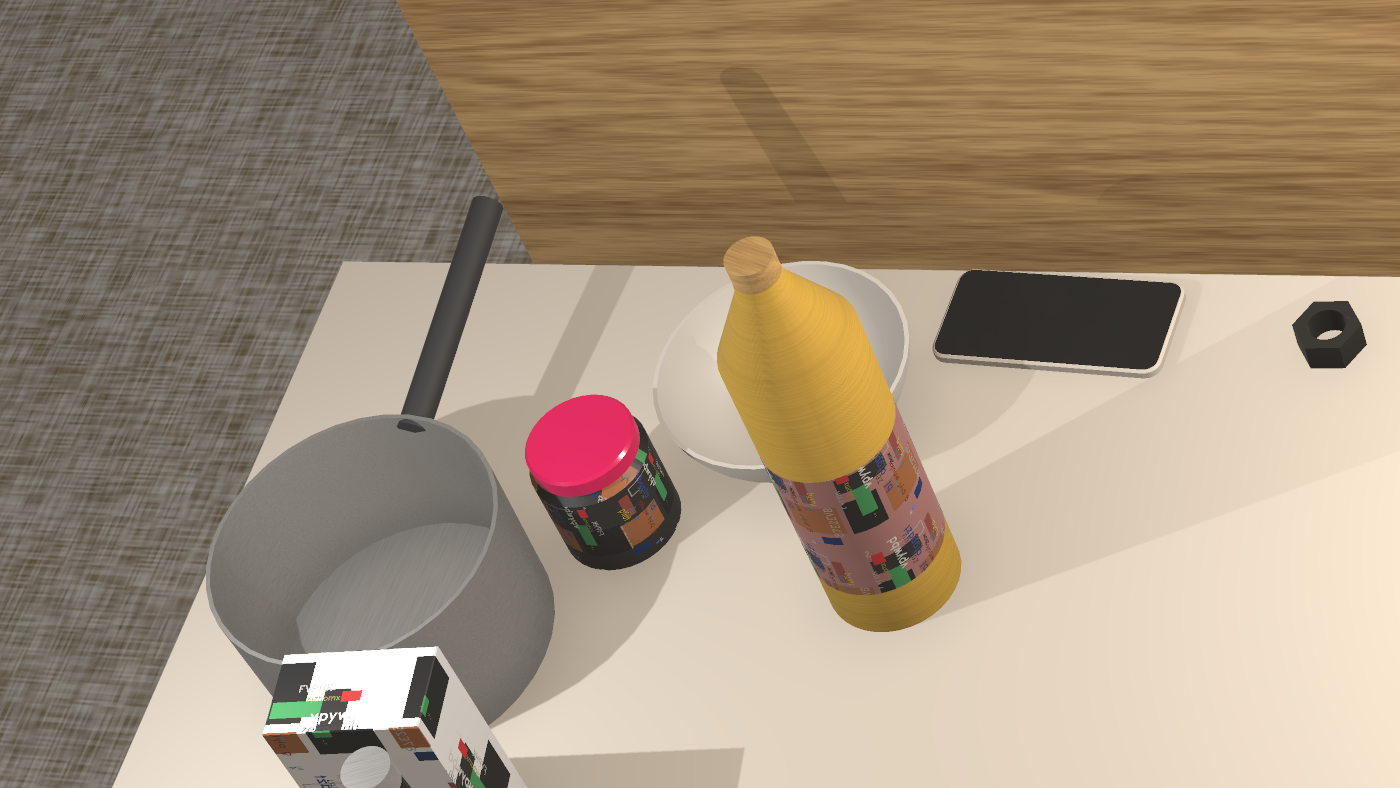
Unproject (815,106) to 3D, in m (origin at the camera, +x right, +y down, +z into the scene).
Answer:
(0.086, -0.214, 2.627)

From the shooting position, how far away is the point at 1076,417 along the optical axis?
2271 millimetres

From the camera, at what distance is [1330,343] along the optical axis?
7.275 feet

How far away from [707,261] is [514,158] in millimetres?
176

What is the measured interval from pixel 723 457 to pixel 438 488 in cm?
19.3

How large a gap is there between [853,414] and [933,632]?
19.8 centimetres

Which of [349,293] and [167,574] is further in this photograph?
[167,574]

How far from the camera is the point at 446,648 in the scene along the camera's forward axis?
2.199 metres

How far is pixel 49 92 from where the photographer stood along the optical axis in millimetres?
4176

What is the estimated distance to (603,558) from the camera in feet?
7.530

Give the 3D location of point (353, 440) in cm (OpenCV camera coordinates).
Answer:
(-22.8, 3.1, 232.0)

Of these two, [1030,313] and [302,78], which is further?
[302,78]

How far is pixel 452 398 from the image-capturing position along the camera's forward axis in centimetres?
245.8

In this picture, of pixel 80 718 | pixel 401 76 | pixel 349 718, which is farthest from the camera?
pixel 401 76

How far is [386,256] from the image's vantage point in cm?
381.2

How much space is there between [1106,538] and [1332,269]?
0.494 m

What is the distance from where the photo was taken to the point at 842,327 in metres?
2.046
